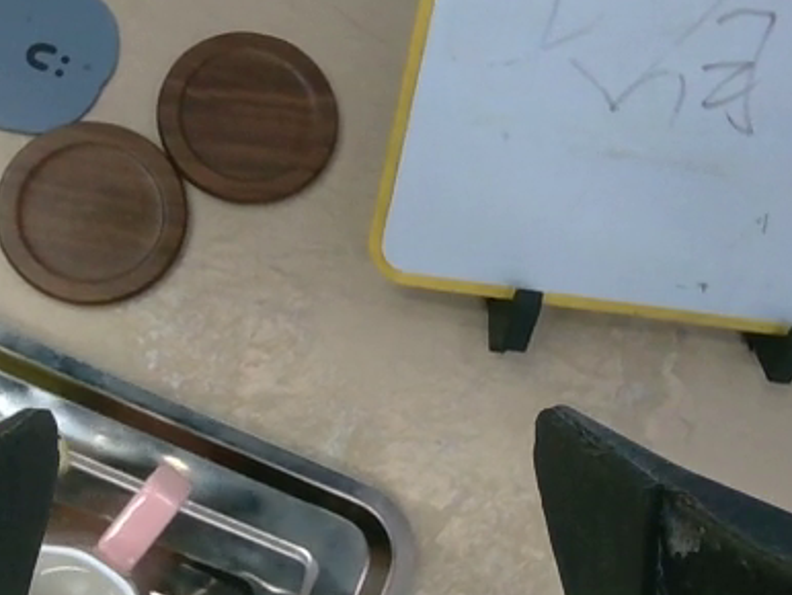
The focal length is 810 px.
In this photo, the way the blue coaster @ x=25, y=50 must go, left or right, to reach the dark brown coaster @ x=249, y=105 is right.
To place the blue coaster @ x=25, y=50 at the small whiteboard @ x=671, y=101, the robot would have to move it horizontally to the right in the image.
